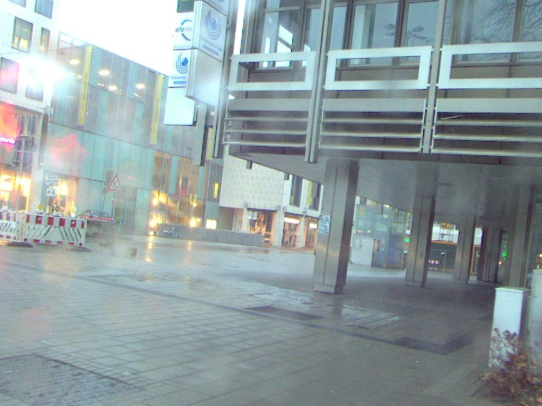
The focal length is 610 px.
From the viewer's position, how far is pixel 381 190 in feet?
67.9

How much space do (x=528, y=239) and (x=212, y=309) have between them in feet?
28.8

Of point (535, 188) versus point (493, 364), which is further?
point (535, 188)

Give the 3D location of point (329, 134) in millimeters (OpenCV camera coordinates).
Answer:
(1260, -1408, 13218)

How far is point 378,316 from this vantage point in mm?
11549

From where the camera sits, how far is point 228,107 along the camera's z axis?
571 inches

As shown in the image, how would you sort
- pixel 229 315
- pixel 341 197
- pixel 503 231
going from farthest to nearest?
pixel 503 231 > pixel 341 197 > pixel 229 315

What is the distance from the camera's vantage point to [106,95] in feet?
211

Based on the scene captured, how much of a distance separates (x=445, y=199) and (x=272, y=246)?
54731mm

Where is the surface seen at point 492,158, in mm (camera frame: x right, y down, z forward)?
(4512, -873, 12434)

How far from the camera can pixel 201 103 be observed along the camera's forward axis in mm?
13851

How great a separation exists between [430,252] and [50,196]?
44.7ft

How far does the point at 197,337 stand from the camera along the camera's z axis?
7.49 meters

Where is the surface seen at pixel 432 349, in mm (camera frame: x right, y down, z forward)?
(2312, 2025, 8601)

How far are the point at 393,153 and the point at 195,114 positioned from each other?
20.4ft

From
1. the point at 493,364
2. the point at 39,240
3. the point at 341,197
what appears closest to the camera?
the point at 493,364

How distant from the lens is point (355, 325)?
1013 cm

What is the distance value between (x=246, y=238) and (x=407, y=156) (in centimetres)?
5328

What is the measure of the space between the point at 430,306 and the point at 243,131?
19.0 ft

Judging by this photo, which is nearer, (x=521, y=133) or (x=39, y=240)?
(x=521, y=133)

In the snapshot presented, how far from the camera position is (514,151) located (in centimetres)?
1222

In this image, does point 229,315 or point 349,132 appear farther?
point 349,132

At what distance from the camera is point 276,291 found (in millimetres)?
13730
